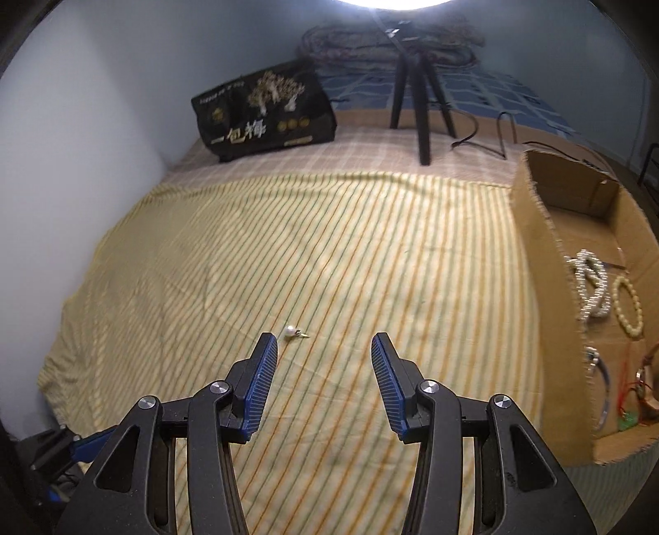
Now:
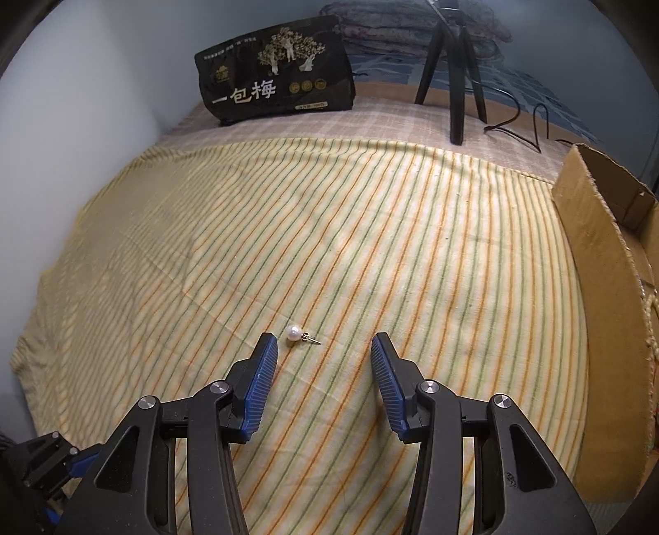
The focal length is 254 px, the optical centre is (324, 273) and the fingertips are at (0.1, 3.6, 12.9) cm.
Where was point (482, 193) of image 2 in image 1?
[440, 209]
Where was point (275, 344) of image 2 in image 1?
[275, 343]
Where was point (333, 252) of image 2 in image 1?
[317, 269]
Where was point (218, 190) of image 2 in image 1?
[225, 225]
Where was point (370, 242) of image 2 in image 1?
[345, 260]
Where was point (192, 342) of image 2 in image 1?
[214, 345]
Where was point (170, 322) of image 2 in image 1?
[196, 332]
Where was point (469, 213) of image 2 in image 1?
[427, 228]
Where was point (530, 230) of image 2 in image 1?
[483, 235]
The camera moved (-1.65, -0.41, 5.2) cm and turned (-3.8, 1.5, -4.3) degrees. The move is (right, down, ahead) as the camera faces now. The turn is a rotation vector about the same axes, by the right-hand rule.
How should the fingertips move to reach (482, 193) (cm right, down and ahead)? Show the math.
In image 1: (440, 209)
Lens distortion: too large to triangulate
Depth by eye ≈ 17.2 cm
Right of the camera ≈ 13.0 cm
Down from the camera ≈ -6.6 cm
Offset = (right, down, depth) − fingertips = (13.0, -6.6, 17.2) − (0.1, 3.6, 12.9) = (12.9, -10.2, 4.3) cm
Between the fingers? no
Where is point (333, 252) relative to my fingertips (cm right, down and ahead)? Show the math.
In image 1: (317, 269)
Lens distortion: small
Corrected for the turn = (317, 269) rotated by (3.8, -1.5, 4.3) degrees = (311, 251)
Parallax in x = 311 − 333 = -22 px
Pixels from centre = 311 − 324 = -13 px
Depth = (focal length × move right − pixels from centre × move ahead) / parallax = (254 × (-1.65) − (-13) × 5.2) / (-22) = (-419.1 − (-67.6)) / (-22) = -351.5 / (-22) = 16.0 cm
Right of the camera = (x − centre x) × depth / focal length = (333 − 324) × 16.0 / 254 = 0.6 cm
Down from the camera = (y − centre y) × depth / focal length = (252 − 273) × 16.0 / 254 = -1.3 cm
Offset = (right, down, depth) − fingertips = (0.6, -1.3, 16.0) − (0.1, 3.6, 12.9) = (0.5, -4.9, 3.1) cm
Between the fingers? no
